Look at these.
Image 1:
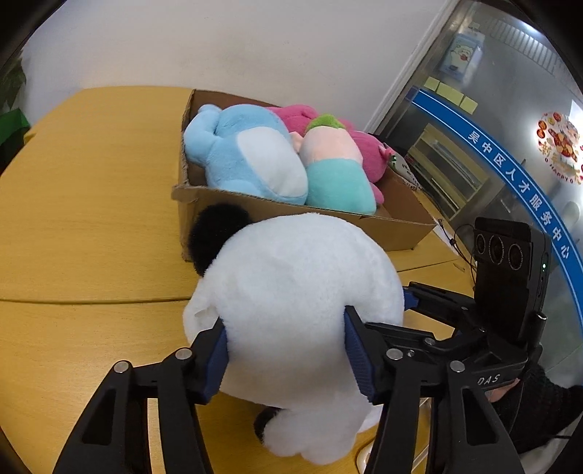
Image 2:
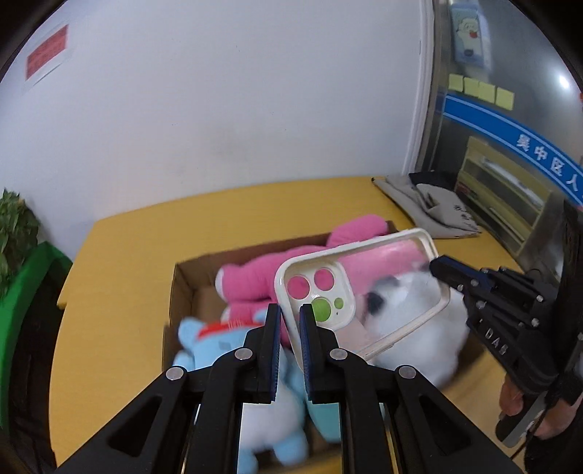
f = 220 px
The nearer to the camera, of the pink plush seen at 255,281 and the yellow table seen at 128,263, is the pink plush.
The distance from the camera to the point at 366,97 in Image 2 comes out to 70 centimeters.
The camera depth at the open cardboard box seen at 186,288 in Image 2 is 41 centimeters.
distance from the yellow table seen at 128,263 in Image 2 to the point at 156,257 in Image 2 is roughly 10 centimeters
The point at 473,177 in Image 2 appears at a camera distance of 73 centimeters.
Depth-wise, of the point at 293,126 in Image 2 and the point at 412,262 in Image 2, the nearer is the point at 412,262 in Image 2.
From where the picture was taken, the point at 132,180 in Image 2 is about 67 centimeters away.
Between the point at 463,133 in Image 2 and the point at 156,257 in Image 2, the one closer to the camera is the point at 156,257 in Image 2.
